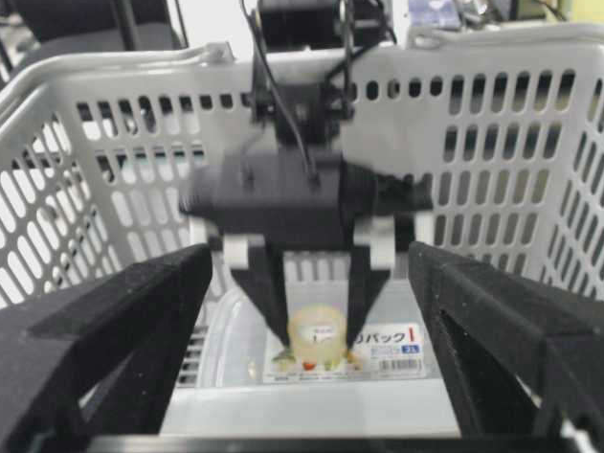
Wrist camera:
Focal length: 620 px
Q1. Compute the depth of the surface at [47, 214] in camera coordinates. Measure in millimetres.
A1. It's roughly 395 mm from the lens.

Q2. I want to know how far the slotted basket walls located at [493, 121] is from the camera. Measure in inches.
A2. About 17.3 in from the camera.

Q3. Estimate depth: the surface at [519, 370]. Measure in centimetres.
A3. Maybe 9.3 cm.

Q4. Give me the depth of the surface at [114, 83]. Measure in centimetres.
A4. That's 41.6 cm.

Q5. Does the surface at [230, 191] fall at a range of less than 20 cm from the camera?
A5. No.

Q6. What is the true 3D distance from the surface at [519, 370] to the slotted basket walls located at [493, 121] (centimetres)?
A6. Around 37.5 cm, point to point.

